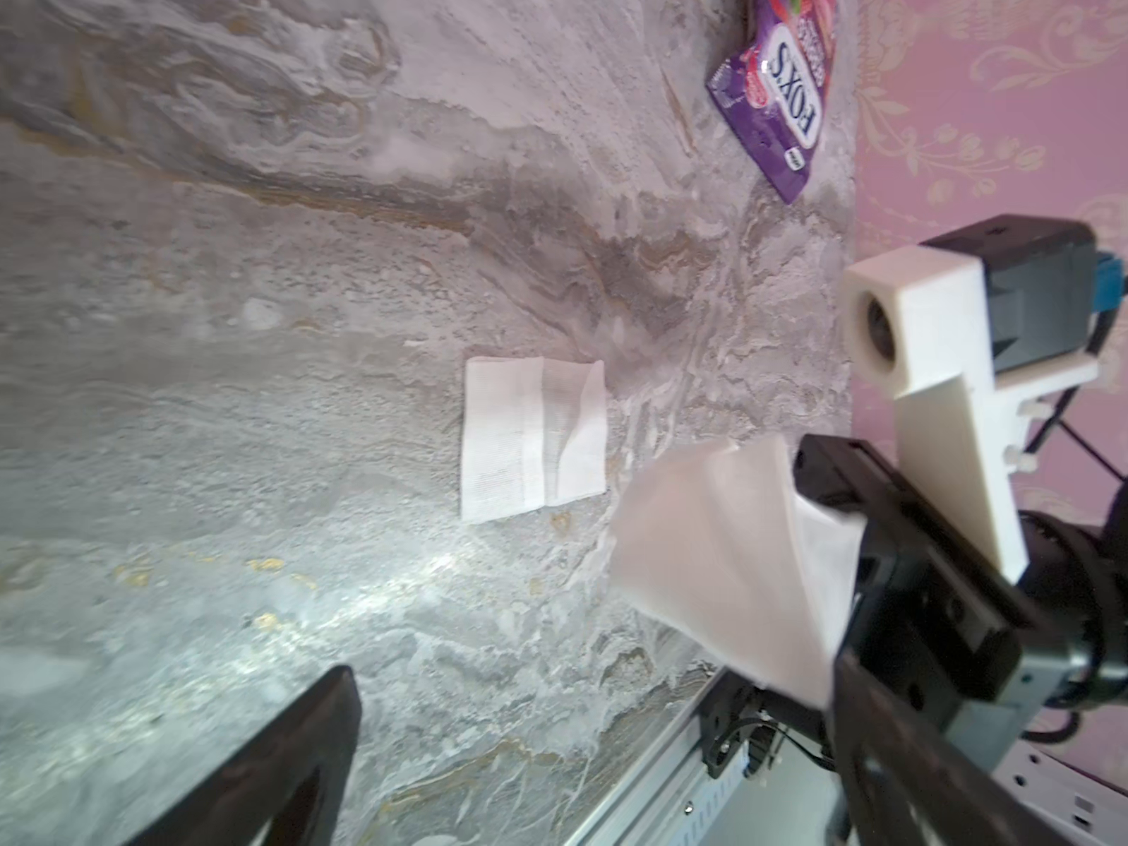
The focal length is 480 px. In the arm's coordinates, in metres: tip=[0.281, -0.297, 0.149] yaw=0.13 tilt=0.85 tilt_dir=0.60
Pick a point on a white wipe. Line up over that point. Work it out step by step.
White wipe: pixel (536, 426)
Going straight down, the gripper lands at: (353, 520)
Error right in the image ≈ 0.088 m
Error up in the image ≈ 0.027 m
Image right, in the arm's axes = (cos(yaw), sin(yaw)) = (cos(0.13), sin(0.13)) = (0.992, 0.130)
Image up, in the arm's axes = (-sin(yaw), cos(yaw)) = (-0.130, 0.992)
Move = error right · image right + error up · image up = 0.088 · (0.992, 0.130) + 0.027 · (-0.130, 0.992) = (0.084, 0.038) m
Target = tip + move = (0.281, -0.297) + (0.084, 0.038) = (0.365, -0.259) m
Distance to move = √(0.084² + 0.038²) = 0.092 m
Already lined up (within 0.02 m)? 0.092 ≥ 0.02, so no
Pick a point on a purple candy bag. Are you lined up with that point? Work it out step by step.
Purple candy bag: pixel (766, 85)
Going straight down, the gripper lands at: (353, 520)
Error right in the image ≈ 0.270 m
Error up in the image ≈ 0.232 m
Image right, in the arm's axes = (cos(yaw), sin(yaw)) = (cos(0.13), sin(0.13)) = (0.992, 0.130)
Image up, in the arm's axes = (-sin(yaw), cos(yaw)) = (-0.130, 0.992)
Move = error right · image right + error up · image up = 0.270 · (0.992, 0.130) + 0.232 · (-0.130, 0.992) = (0.238, 0.265) m
Target = tip + move = (0.281, -0.297) + (0.238, 0.265) = (0.519, -0.032) m
Distance to move = √(0.238² + 0.265²) = 0.356 m
Lined up (within 0.02 m)? 0.356 ≥ 0.02, so no
